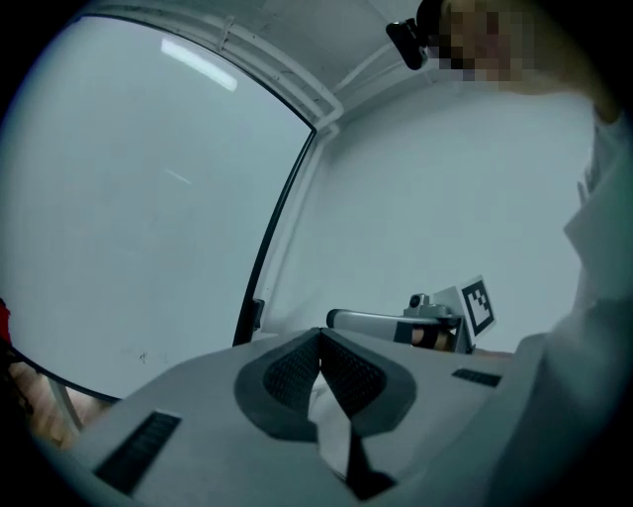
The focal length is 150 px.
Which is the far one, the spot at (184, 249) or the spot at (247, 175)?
The spot at (247, 175) is the farther one.
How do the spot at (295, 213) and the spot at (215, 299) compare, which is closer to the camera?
That would be the spot at (215, 299).
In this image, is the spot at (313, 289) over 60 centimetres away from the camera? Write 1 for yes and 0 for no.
1
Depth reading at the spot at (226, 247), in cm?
Depth: 27.0 centimetres.
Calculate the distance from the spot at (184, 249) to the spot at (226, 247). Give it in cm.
I'd say 8.0 centimetres.
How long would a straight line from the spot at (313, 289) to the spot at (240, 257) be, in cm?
I get 102.4 centimetres.
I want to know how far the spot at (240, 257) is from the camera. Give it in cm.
Roughly 28.9 centimetres from the viewpoint.
